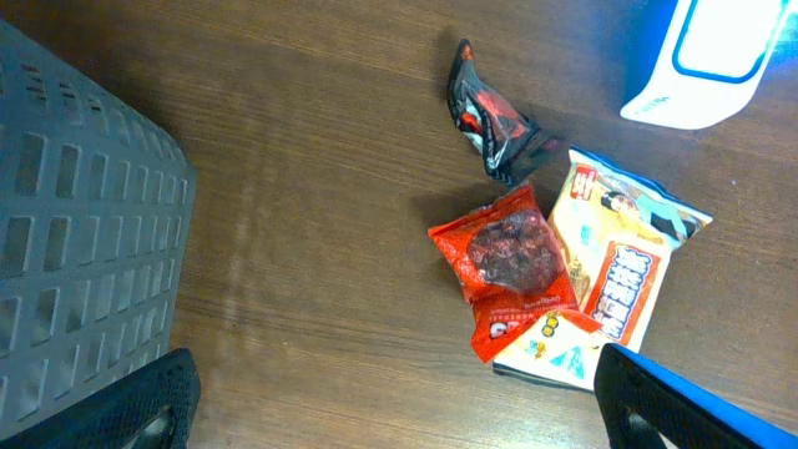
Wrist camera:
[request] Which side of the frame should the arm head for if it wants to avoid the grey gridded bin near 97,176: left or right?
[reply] right
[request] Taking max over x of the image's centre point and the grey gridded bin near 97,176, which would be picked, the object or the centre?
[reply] the centre
